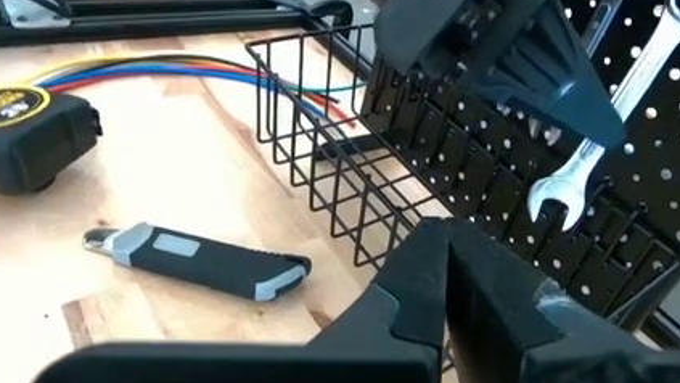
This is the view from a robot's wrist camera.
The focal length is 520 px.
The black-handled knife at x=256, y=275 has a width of 3.0 cm.
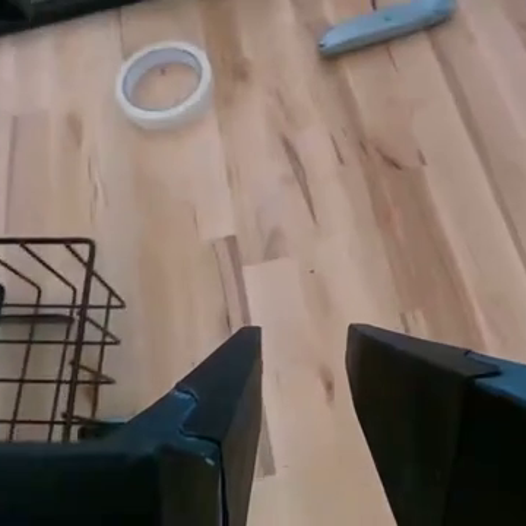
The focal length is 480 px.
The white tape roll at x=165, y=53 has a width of 9.8 cm.
